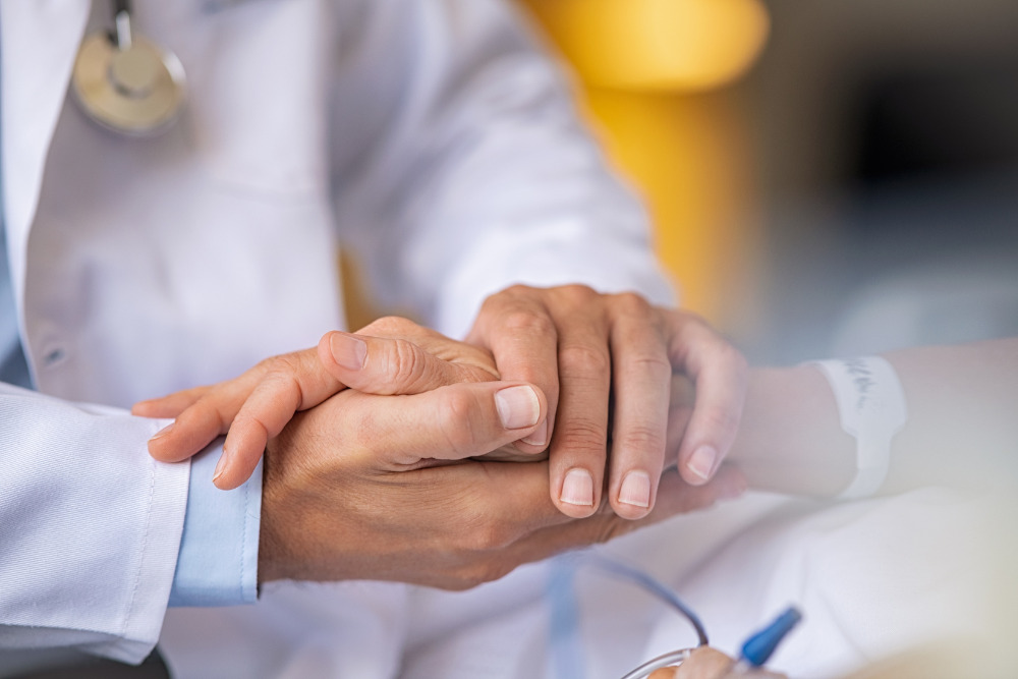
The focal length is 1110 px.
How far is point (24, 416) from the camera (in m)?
0.390
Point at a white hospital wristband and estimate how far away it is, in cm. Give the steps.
Position in the image: (867, 415)
Edges: (861, 357), (874, 492)
Apparent span = sqrt((874 - 861)**2 + (492 - 357)**2) = 136 px
Real span ~ 5.5 cm
Distance = focal length * real span / apparent span = 1110 * 5.5 / 136 = 44.9 cm
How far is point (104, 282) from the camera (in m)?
0.508
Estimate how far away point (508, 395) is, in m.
0.378
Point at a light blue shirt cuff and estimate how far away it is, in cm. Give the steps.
Position in the image: (217, 540)
Edges: (213, 605), (221, 438)
Apparent span = sqrt((221 - 213)**2 + (605 - 438)**2) = 167 px
Real span ~ 6.0 cm
Distance = focal length * real span / apparent span = 1110 * 6.0 / 167 = 39.9 cm
